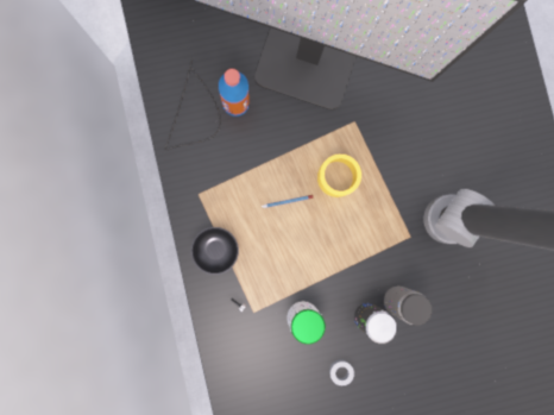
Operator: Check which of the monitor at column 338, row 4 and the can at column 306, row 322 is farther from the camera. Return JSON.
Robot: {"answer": "can"}
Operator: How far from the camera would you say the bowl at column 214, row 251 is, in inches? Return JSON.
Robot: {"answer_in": 40.9}
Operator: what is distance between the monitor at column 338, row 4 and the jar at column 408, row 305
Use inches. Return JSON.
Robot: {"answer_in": 23.5}
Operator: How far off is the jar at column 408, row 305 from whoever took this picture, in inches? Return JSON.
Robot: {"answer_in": 36.5}
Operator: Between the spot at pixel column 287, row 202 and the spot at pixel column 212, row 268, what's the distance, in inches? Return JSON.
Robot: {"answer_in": 9.1}
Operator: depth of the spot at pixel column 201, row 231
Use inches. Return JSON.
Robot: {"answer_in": 39.8}
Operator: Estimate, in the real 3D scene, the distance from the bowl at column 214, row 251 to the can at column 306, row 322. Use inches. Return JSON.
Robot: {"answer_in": 10.6}
